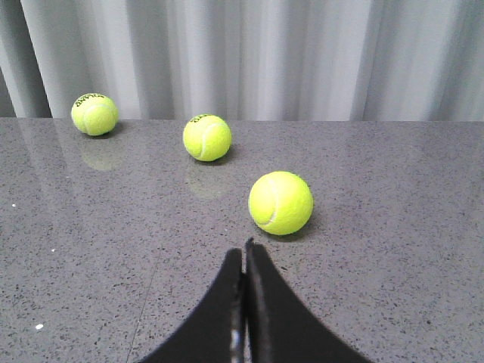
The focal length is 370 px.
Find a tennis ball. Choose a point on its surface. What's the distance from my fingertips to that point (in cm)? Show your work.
Where the fingertips would meet: at (247, 274), depth: about 11.7 cm
Tennis ball: at (280, 201), depth: about 36.3 cm
Forward = object depth - fingertip depth = 36.3 - 11.7 = 24.6 cm
Right of the fingertips: about 3.4 cm
Down from the fingertips: about -0.4 cm
Total distance = sqrt(forward^2 + right^2 + down^2) = sqrt(24.6^2 + 3.4^2 + (-0.4)^2) = 24.8 cm
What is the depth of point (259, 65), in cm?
64.6
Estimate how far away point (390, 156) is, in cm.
55.8
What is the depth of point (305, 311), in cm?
7.8
